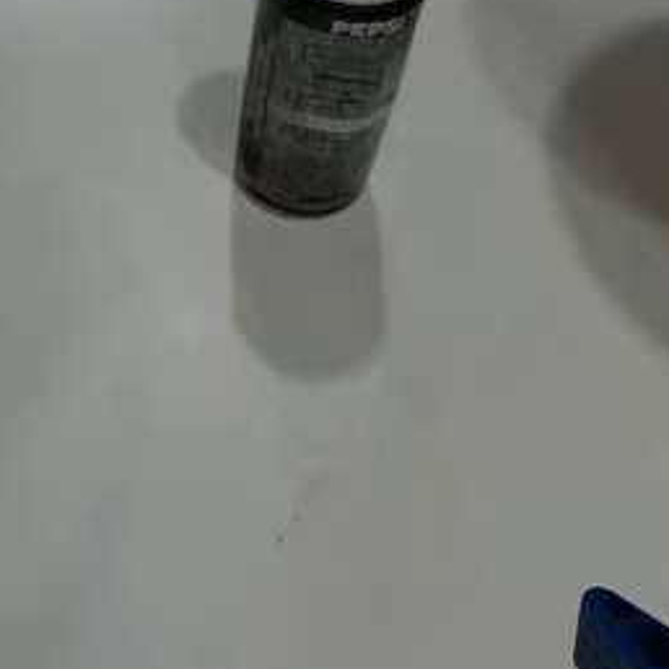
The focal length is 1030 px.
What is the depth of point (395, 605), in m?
0.30
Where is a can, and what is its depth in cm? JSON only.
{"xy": [340, 3], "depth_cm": 29.8}
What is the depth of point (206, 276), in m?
0.36
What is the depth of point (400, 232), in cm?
38.2
